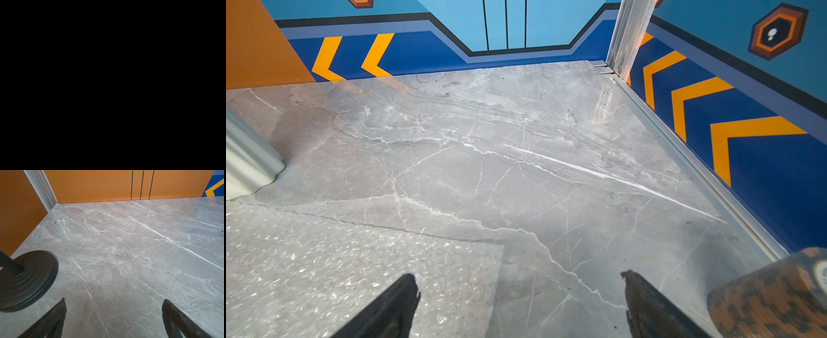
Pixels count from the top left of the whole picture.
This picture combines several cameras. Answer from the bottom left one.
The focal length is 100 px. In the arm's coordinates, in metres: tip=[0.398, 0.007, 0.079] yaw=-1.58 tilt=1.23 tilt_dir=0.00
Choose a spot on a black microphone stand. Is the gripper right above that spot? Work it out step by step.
Black microphone stand: pixel (21, 281)
Spot straight below the gripper: (117, 319)
Gap right in the picture ≈ -0.165 m
Gap up in the picture ≈ 0.051 m
Picture right, in the arm's axes = (cos(yaw), sin(yaw)) = (cos(-1.58), sin(-1.58)) = (-0.009, -1.000)
Picture up, in the arm's axes = (-sin(yaw), cos(yaw)) = (1.000, -0.009)
Move = gap right × picture right + gap up × picture up = -0.165 × (-0.009, -1.000) + 0.051 × (1.000, -0.009) = (0.052, 0.165) m
Goal = tip + move = (0.398, 0.007) + (0.052, 0.165) = (0.450, 0.172) m
Length of the move = √(0.052² + 0.165²) = 0.173 m
Lined up (within 0.02 m)? 0.173 ≥ 0.02, so no
